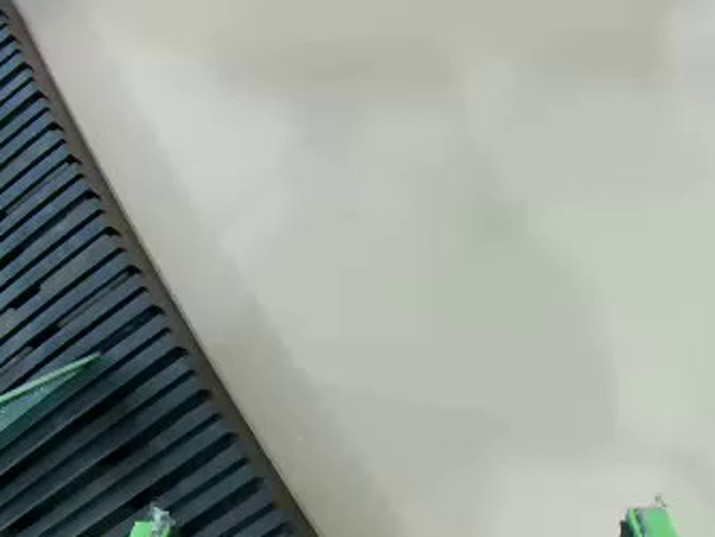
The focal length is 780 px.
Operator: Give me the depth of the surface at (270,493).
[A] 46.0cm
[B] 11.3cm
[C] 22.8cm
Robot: C
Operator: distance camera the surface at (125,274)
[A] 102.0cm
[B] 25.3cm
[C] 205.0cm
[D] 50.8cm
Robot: B
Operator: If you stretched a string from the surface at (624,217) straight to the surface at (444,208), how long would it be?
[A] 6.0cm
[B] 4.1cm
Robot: A
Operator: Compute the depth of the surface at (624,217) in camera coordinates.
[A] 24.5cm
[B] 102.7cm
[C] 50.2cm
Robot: A
